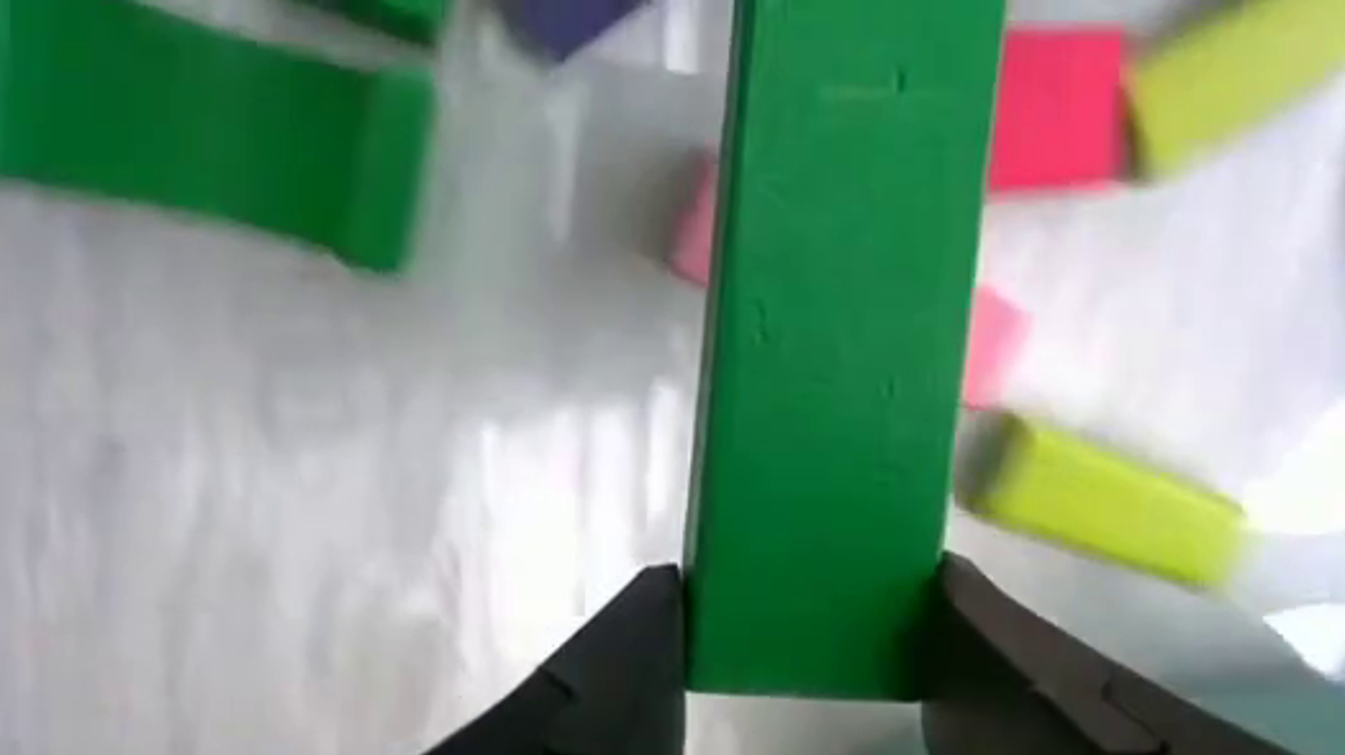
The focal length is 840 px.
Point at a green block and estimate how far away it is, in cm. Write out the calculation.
Pixel: (858, 119)
Edges: (710, 331), (960, 356)
Span in pixels = √((960 - 710)² + (356 - 331)²) = 251 px
Real span ≈ 2.7 cm
Distance = focal length · real span / span in pixels = 840 · 2.7 / 251 = 9.0 cm
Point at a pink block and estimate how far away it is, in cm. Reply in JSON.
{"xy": [997, 319], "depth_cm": 17.6}
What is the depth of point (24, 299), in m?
0.142
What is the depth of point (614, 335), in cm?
17.0
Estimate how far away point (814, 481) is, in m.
0.092
